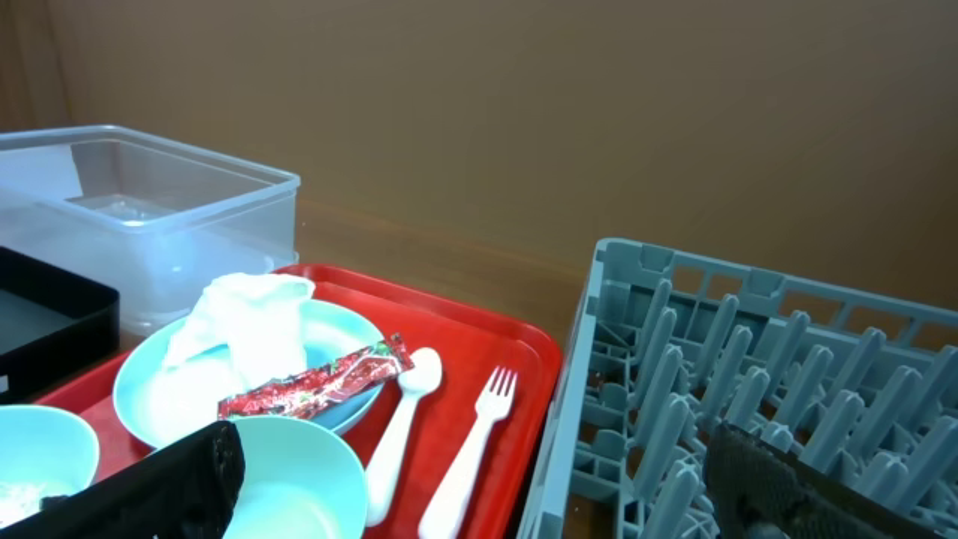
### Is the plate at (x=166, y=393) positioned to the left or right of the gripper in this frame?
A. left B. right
A. left

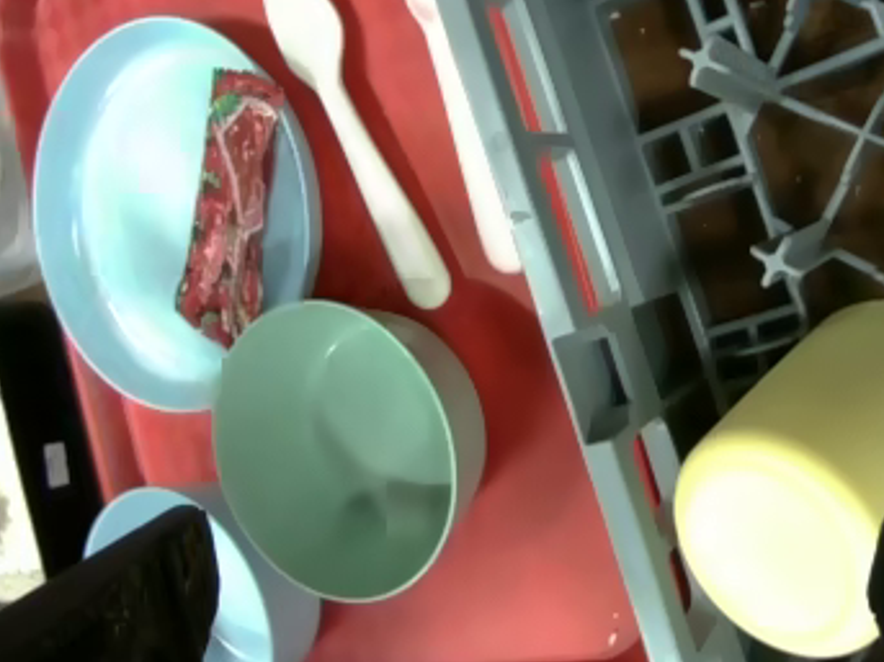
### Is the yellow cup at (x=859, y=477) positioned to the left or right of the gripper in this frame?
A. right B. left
A. right

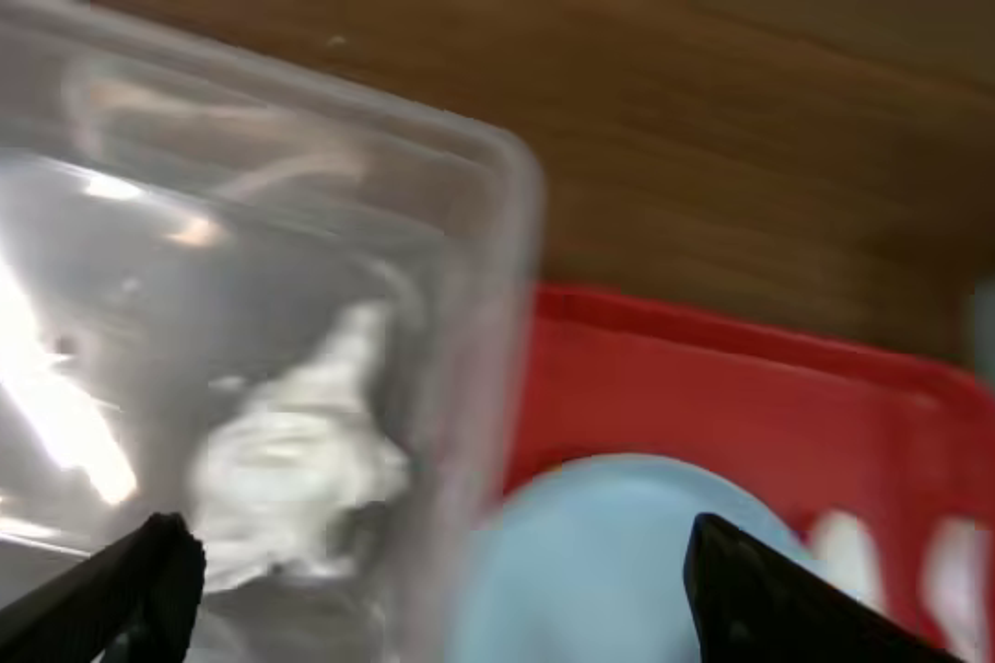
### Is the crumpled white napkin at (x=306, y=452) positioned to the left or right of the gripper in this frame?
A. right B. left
B. left

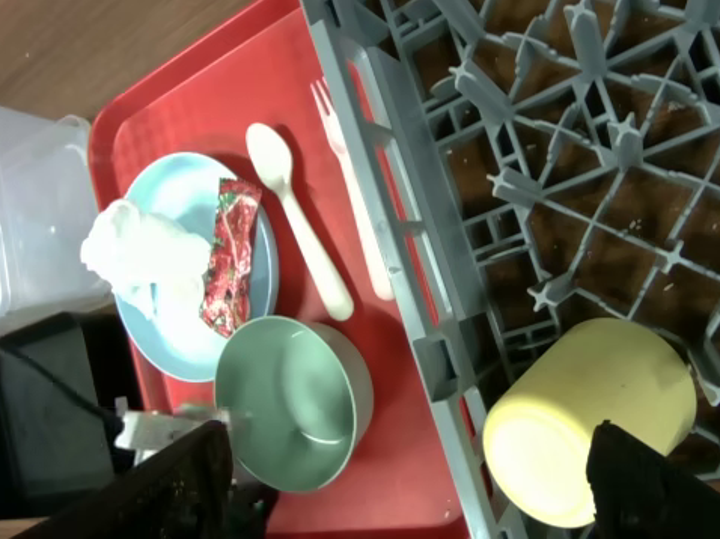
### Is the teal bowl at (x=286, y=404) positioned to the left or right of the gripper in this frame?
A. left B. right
A. left

